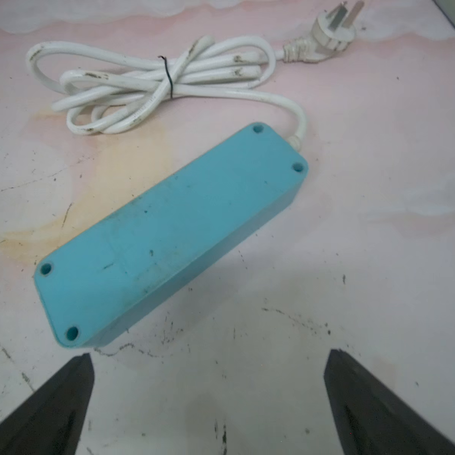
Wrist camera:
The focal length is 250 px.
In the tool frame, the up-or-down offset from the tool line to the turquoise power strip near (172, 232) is 2.2 centimetres up.
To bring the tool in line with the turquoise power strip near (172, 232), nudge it left.
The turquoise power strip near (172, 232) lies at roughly 13.8 centimetres from the camera.
